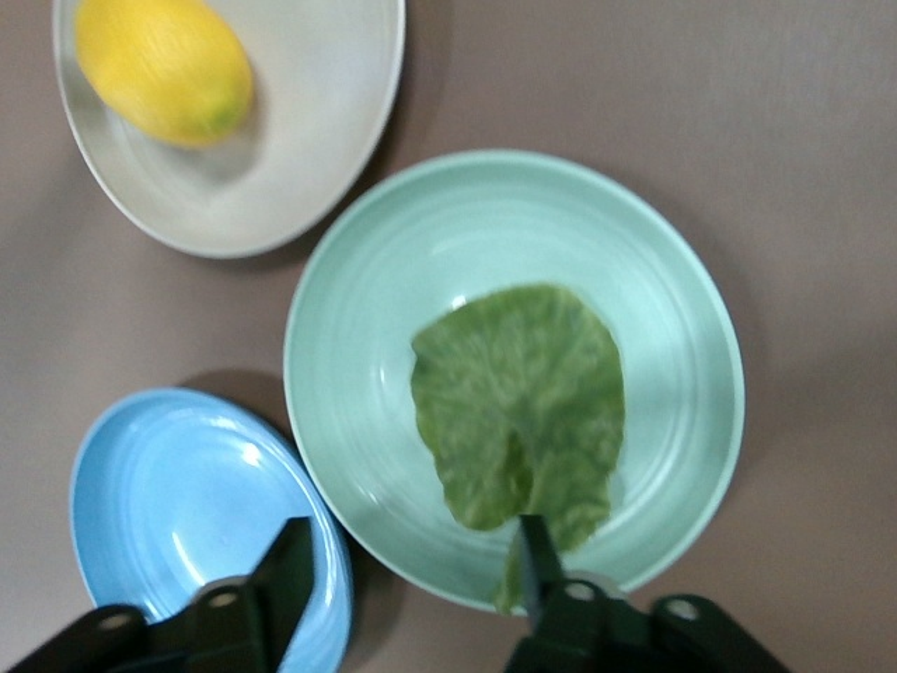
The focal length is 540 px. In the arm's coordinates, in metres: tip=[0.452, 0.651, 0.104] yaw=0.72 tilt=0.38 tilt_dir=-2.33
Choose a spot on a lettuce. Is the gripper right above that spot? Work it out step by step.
Lettuce: at (526, 407)
Where the gripper would land: (491, 451)
Error right in the image ≈ 0.014 m
Error up in the image ≈ 0.019 m
Image right, in the arm's axes = (cos(yaw), sin(yaw)) = (cos(0.72), sin(0.72)) = (0.752, 0.659)
Image up, in the arm's axes = (-sin(yaw), cos(yaw)) = (-0.659, 0.752)
Move = error right × image right + error up × image up = 0.014 × (0.752, 0.659) + 0.019 × (-0.659, 0.752) = (-0.002, 0.024) m
Target = tip + move = (0.452, 0.651) + (-0.002, 0.024) = (0.450, 0.675) m
Distance to move = √((-0.002)² + 0.024²) = 0.024 m
Lined up (within 0.02 m)? 0.024 ≥ 0.02, so no
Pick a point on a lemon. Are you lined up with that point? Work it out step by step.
Lemon: at (161, 63)
Where the gripper would land: (491, 451)
Error right in the image ≈ -0.128 m
Error up in the image ≈ 0.164 m
Image right, in the arm's axes = (cos(yaw), sin(yaw)) = (cos(0.72), sin(0.72)) = (0.752, 0.659)
Image up, in the arm's axes = (-sin(yaw), cos(yaw)) = (-0.659, 0.752)
Move = error right × image right + error up × image up = -0.128 × (0.752, 0.659) + 0.164 × (-0.659, 0.752) = (-0.204, 0.039) m
Target = tip + move = (0.452, 0.651) + (-0.204, 0.039) = (0.248, 0.690) m
Distance to move = √((-0.204)² + 0.039²) = 0.208 m
Lined up (within 0.02 m)? 0.208 ≥ 0.02, so no
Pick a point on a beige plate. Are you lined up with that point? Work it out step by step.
Beige plate: at (316, 126)
Where the gripper would land: (491, 451)
Error right in the image ≈ -0.090 m
Error up in the image ≈ 0.145 m
Image right, in the arm's axes = (cos(yaw), sin(yaw)) = (cos(0.72), sin(0.72)) = (0.752, 0.659)
Image up, in the arm's axes = (-sin(yaw), cos(yaw)) = (-0.659, 0.752)
Move = error right × image right + error up × image up = -0.090 × (0.752, 0.659) + 0.145 × (-0.659, 0.752) = (-0.163, 0.050) m
Target = tip + move = (0.452, 0.651) + (-0.163, 0.050) = (0.289, 0.701) m
Distance to move = √((-0.163)² + 0.050²) = 0.170 m
Lined up (within 0.02 m)? 0.170 ≥ 0.02, so no
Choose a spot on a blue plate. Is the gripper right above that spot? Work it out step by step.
Blue plate: at (170, 506)
Where the gripper would land: (491, 451)
Error right in the image ≈ -0.207 m
Error up in the image ≈ -0.065 m
Image right, in the arm's axes = (cos(yaw), sin(yaw)) = (cos(0.72), sin(0.72)) = (0.752, 0.659)
Image up, in the arm's axes = (-sin(yaw), cos(yaw)) = (-0.659, 0.752)
Move = error right × image right + error up × image up = -0.207 × (0.752, 0.659) + (-0.065) × (-0.659, 0.752) = (-0.113, -0.185) m
Target = tip + move = (0.452, 0.651) + (-0.113, -0.185) = (0.339, 0.466) m
Distance to move = √((-0.113)² + (-0.185)²) = 0.217 m
Lined up (within 0.02 m)? 0.217 ≥ 0.02, so no
